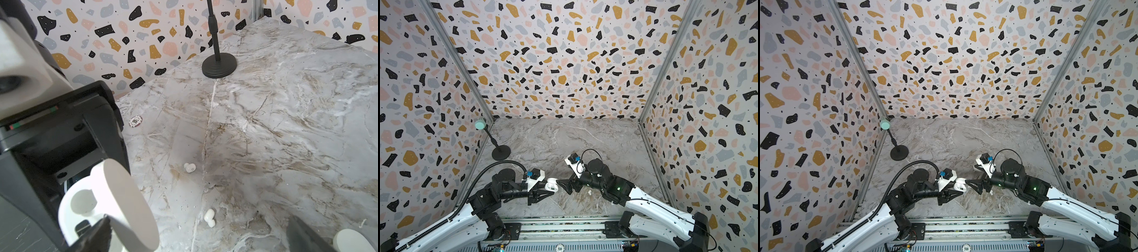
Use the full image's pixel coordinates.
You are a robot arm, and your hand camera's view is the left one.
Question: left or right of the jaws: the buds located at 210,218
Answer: I'd say right.

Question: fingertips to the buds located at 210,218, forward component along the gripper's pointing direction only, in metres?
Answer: Approx. 0.151 metres.

